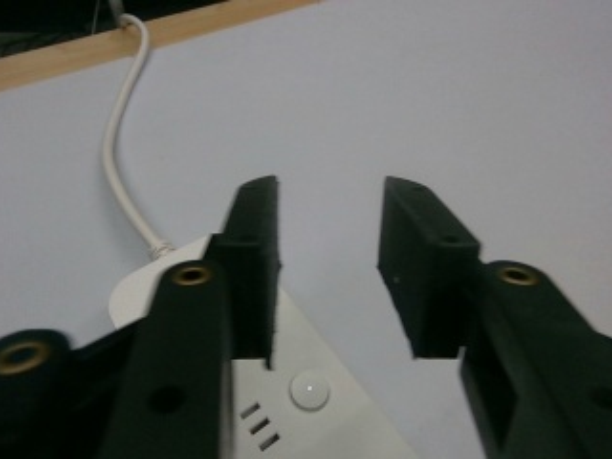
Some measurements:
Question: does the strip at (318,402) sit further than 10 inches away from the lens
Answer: nope

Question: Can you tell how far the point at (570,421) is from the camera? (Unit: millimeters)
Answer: Close to 48 millimeters.

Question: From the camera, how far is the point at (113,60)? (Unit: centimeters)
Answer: Depth: 37.1 centimeters.

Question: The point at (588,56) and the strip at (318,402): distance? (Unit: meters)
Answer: Somewhere around 0.421 meters.

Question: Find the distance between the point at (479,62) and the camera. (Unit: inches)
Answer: About 14.9 inches.

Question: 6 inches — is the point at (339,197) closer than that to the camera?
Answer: nope

